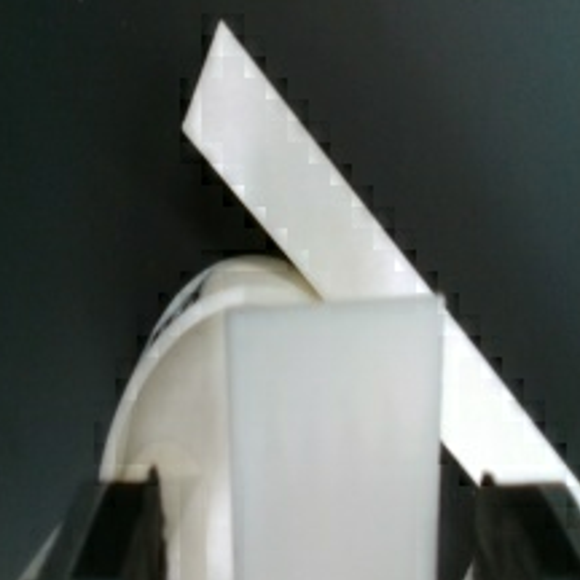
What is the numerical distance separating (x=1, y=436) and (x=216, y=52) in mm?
117

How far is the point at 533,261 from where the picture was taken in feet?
0.559

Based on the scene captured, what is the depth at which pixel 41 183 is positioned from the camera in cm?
14.7

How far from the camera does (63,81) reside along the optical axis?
0.144m

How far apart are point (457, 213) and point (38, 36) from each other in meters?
0.153

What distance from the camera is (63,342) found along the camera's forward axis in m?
0.155

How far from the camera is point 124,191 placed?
15.0cm

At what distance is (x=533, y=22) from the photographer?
0.158 meters

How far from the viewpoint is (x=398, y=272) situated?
0.133 meters

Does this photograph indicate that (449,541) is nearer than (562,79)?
No

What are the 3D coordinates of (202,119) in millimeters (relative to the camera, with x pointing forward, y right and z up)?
(119, -25, 27)

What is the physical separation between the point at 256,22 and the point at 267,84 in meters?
0.034

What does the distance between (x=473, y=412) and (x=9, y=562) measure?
0.575ft

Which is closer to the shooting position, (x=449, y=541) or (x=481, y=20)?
(x=481, y=20)

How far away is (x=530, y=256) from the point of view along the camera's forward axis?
17.0cm

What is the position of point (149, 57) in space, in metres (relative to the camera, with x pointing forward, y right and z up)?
(0.145, -0.048, 0.045)

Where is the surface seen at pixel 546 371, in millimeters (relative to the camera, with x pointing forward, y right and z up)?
(177, 107, -19)

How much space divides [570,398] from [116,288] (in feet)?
0.609

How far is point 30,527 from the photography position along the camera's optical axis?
0.535ft

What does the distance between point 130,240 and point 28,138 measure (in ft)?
0.124

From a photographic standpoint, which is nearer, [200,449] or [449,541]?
[200,449]
